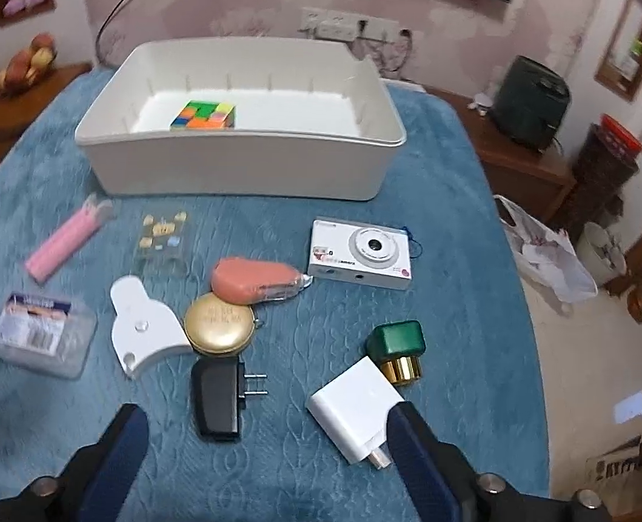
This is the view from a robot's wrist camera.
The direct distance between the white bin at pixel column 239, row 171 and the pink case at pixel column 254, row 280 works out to 4.6 in.
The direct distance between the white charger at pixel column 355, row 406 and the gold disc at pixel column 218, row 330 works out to 4.4 in.
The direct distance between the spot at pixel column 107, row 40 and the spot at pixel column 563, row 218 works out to 72.6 in.
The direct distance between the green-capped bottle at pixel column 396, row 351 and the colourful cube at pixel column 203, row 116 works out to 11.7 in.
